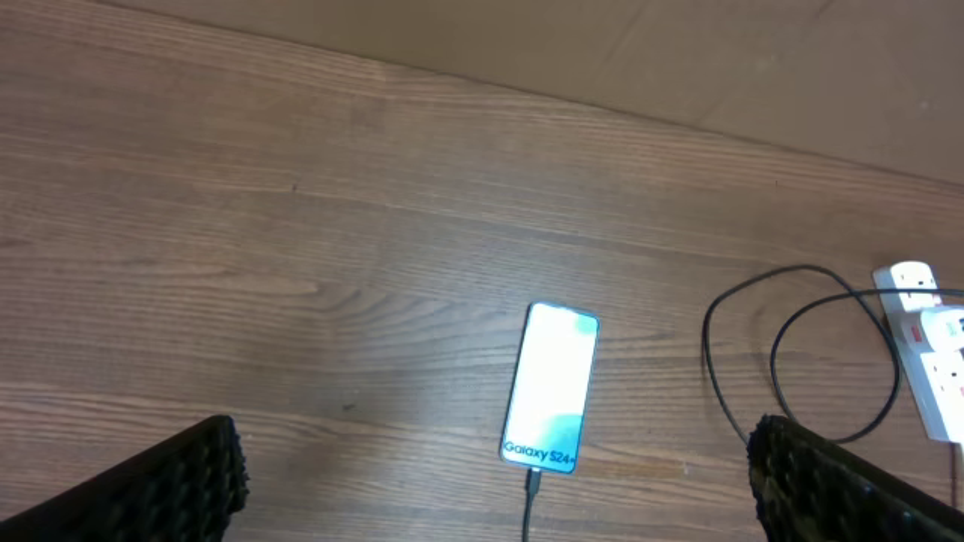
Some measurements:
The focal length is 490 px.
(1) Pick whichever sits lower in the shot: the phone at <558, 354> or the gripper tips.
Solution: the gripper tips
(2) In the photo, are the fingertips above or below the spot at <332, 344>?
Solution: below
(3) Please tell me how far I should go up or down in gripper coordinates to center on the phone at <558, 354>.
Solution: down 22.0 cm
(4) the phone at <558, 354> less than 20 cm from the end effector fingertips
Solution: no
